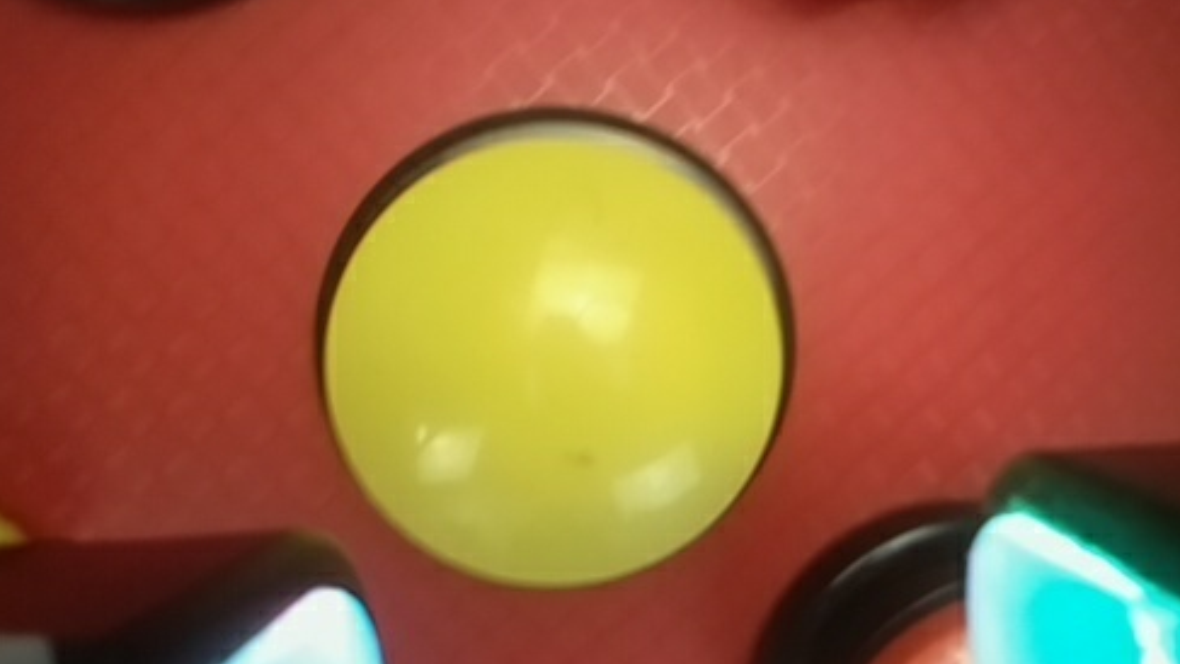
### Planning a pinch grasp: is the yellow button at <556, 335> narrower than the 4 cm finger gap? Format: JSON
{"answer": false}

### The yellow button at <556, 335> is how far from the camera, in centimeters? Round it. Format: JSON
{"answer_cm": 12}

